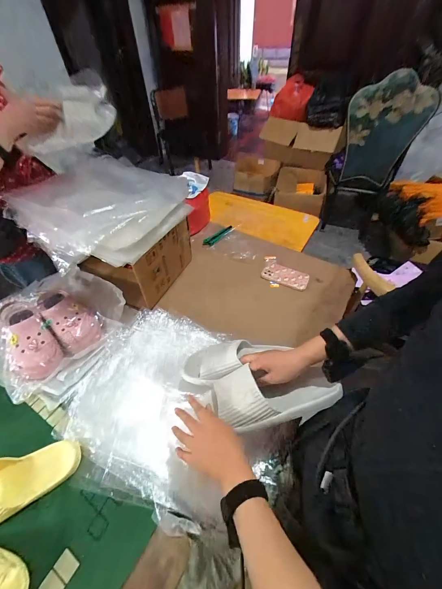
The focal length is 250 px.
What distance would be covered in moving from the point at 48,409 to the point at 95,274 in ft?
1.41

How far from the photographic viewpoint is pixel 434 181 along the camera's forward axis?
4.591 feet

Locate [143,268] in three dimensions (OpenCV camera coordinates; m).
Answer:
(-0.215, -0.072, 0.680)

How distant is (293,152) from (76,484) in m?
2.23

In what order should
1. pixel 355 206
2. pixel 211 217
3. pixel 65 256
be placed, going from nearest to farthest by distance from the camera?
1. pixel 65 256
2. pixel 211 217
3. pixel 355 206

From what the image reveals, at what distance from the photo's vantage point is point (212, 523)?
45.9 centimetres

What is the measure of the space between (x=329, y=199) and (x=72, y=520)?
6.407ft

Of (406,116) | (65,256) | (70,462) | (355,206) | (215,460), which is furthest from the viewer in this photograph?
(355,206)

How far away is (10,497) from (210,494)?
38.0 cm

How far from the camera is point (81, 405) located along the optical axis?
57.3 centimetres

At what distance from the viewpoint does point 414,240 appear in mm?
1402

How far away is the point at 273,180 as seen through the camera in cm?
184.0

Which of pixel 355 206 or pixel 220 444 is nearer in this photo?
pixel 220 444

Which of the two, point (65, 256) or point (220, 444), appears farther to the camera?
point (65, 256)

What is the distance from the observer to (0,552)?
17.06 inches

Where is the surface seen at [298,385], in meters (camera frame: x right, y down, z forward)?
(0.150, 0.175, 0.476)

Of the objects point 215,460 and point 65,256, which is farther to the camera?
point 65,256

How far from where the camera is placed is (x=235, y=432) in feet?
1.38

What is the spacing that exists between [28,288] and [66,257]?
0.34 meters

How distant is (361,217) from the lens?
174.4 centimetres

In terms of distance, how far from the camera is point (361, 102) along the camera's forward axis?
1.28 meters

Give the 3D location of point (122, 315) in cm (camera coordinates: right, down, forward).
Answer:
(-29.3, 6.1, 73.5)

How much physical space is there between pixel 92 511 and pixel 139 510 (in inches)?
3.62
